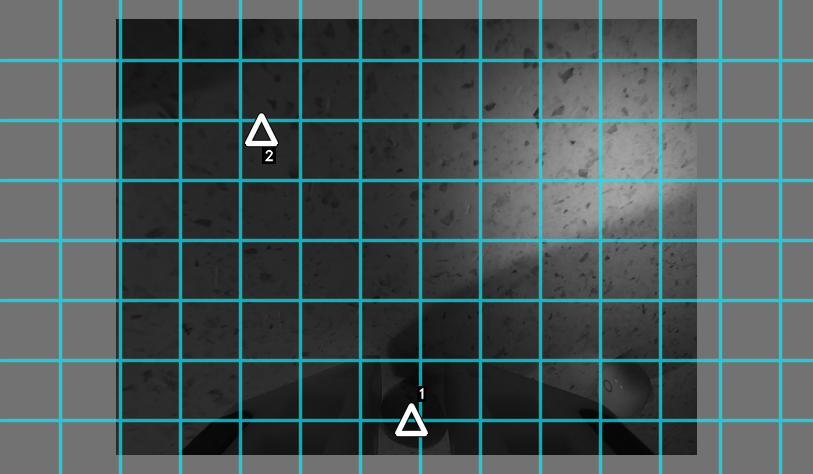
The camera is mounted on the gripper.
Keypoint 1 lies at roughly 9 cm from the camera.
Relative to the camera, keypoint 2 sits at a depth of 6 cm.
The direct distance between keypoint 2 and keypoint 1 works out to 8 cm.
